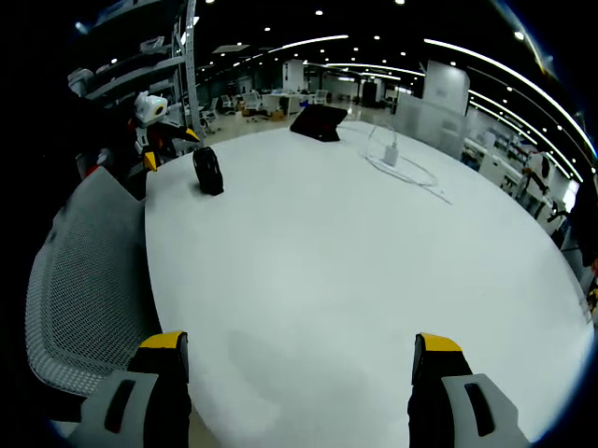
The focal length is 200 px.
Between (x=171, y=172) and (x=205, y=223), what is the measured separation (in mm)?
320

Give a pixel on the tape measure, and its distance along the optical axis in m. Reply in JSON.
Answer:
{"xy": [206, 169], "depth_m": 0.347}

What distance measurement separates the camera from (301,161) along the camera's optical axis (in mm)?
460

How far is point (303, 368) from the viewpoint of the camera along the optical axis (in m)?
0.157

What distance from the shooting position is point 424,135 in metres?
0.861

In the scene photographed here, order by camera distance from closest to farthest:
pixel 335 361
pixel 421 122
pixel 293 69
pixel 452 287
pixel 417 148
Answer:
1. pixel 335 361
2. pixel 452 287
3. pixel 417 148
4. pixel 421 122
5. pixel 293 69

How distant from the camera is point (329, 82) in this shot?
4.439 metres

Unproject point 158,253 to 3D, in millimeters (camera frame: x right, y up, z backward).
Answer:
(-220, -24, -250)

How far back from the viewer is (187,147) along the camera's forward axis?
3.374ft

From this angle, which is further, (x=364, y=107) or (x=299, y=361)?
(x=364, y=107)

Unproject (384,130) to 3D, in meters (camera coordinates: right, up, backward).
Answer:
(0.409, 0.525, -0.795)

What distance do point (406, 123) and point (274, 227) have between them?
1.113 meters

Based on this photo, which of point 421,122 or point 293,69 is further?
point 293,69

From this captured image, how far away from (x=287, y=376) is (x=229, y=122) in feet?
15.977

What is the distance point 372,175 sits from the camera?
1.379ft

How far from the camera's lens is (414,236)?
282mm

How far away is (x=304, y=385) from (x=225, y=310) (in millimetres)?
115

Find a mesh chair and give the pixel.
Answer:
(84,279)

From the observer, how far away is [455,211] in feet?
1.114
